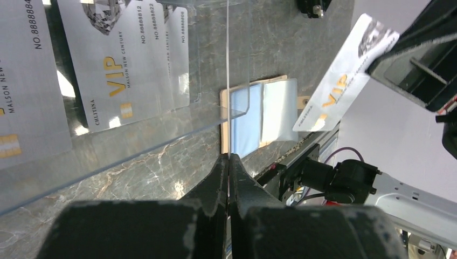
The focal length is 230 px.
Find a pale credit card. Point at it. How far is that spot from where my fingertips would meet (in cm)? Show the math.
Where the fingertips would meet: pixel (229, 159), depth ≈ 14.9 cm
Pale credit card: pixel (372, 39), depth ≈ 15.0 cm
Ahead = object depth - fingertip depth = 15.0 - 14.9 = 0.1 cm
Right of the fingertips ≈ 9.3 cm
Down from the fingertips ≈ -7.8 cm
Distance = sqrt(ahead^2 + right^2 + down^2) = sqrt(0.1^2 + 9.3^2 + (-7.8)^2) = 12.1 cm
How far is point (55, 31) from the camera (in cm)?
13.9
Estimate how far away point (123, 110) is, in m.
0.174
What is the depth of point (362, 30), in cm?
14.3
